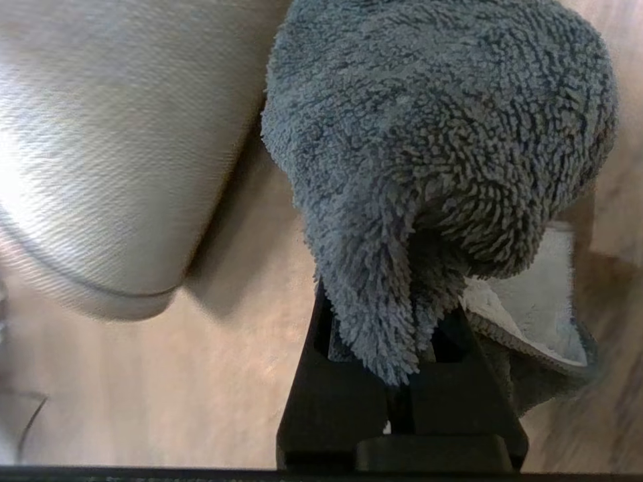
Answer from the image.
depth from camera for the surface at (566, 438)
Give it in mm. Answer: 208 millimeters
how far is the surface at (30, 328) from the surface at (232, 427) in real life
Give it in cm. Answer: 66.8 centimeters
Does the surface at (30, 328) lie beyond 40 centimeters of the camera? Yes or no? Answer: Yes
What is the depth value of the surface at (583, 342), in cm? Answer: 18.0 centimeters
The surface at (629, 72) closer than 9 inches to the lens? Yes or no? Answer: Yes
